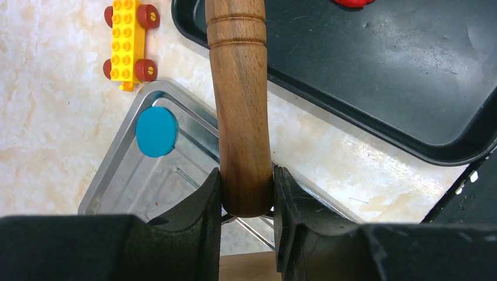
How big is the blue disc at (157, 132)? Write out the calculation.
Physical size ≈ 6.4 cm
Endpoints: (157, 106), (157, 157)
Size in pixels = 157 − 106 = 51 px
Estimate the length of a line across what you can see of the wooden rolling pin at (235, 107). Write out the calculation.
Physical size ≈ 2.4 cm
Endpoints: (217, 109), (267, 106)
Size in pixels = √((267 − 217)² + (109 − 106)²) = 50 px
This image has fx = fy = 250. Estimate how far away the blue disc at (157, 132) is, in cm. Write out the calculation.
Distance = focal length × physical size ÷ size in pixels = 250 × 6.4 ÷ 51 = 31.4 cm
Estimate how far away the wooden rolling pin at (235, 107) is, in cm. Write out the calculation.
Distance = focal length × physical size ÷ size in pixels = 250 × 2.4 ÷ 50 = 12.0 cm
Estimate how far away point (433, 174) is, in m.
0.244
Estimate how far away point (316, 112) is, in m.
0.270
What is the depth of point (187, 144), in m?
0.315
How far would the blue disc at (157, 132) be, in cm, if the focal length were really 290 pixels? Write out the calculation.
Distance = focal length × physical size ÷ size in pixels = 290 × 6.4 ÷ 51 = 36.4 cm
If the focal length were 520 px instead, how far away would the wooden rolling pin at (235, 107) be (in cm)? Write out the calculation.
Distance = focal length × physical size ÷ size in pixels = 520 × 2.4 ÷ 50 = 25.0 cm
